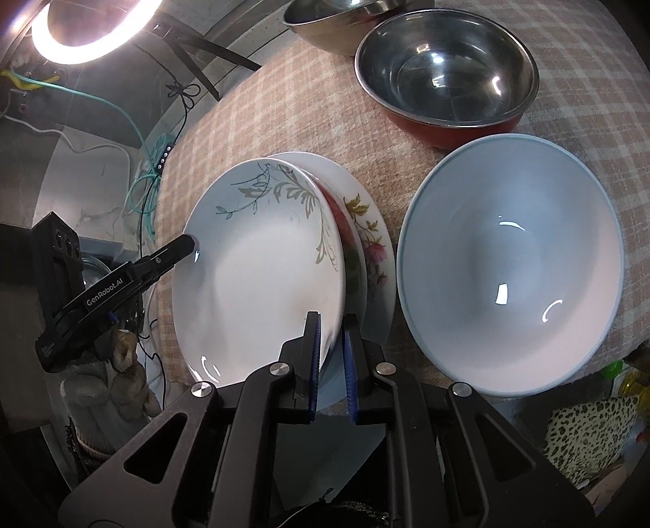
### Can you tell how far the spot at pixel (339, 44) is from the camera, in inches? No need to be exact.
6 inches.

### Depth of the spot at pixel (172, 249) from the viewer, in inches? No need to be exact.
7 inches.

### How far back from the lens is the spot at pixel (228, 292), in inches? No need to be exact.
8 inches.

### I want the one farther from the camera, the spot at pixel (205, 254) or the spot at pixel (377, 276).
The spot at pixel (205, 254).

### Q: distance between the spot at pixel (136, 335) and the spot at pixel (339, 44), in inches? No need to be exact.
26 inches.

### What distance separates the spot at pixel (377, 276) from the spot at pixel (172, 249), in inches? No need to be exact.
7 inches.

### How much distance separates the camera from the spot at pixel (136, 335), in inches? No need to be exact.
18 inches.

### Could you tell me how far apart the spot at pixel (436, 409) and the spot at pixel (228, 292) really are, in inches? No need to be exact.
7 inches.

